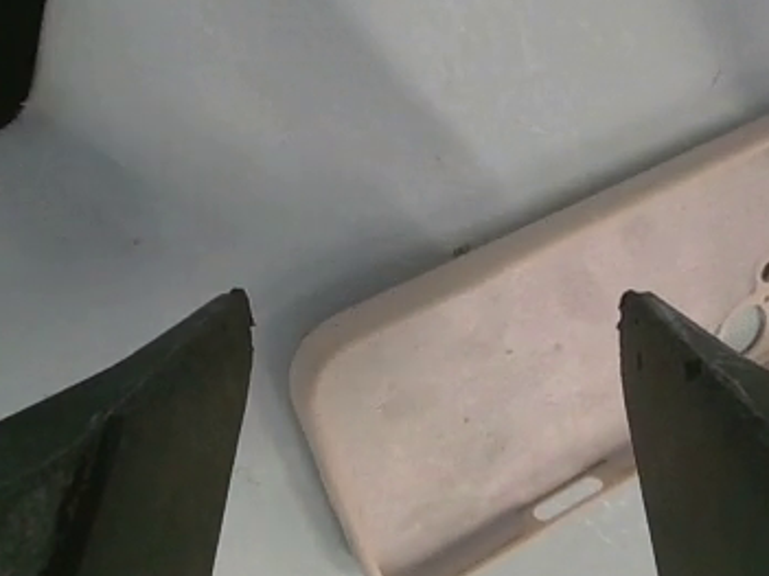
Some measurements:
the phone case at (456, 399) distance from lens = 20 centimetres
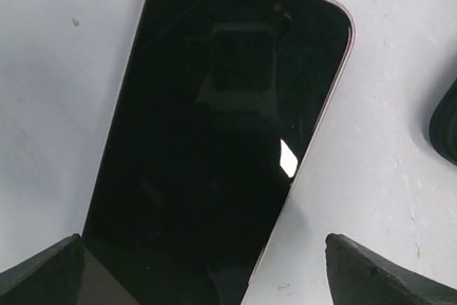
the phone at (236, 59) distance from lens = 14 centimetres
